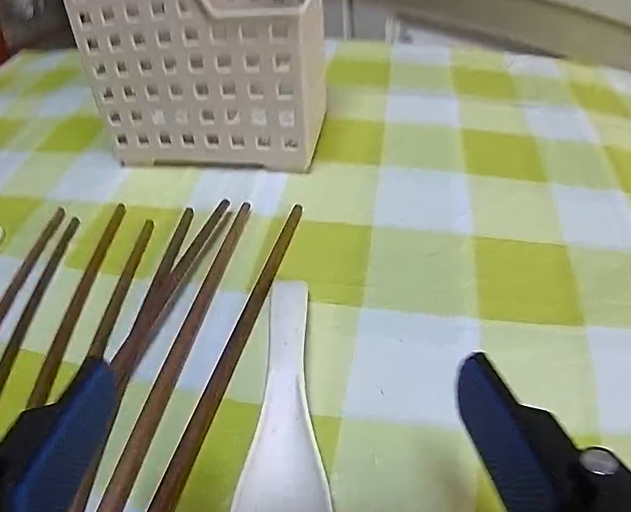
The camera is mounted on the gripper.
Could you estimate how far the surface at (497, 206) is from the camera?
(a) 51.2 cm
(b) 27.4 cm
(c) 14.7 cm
(b)
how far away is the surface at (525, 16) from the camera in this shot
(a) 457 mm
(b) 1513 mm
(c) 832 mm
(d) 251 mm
(a)
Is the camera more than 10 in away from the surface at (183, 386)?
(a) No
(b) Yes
(a)
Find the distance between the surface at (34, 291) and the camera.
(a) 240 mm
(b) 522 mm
(a)
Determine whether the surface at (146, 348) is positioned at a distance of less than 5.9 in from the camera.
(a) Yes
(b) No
(b)
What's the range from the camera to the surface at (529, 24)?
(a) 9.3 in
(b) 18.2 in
(b)
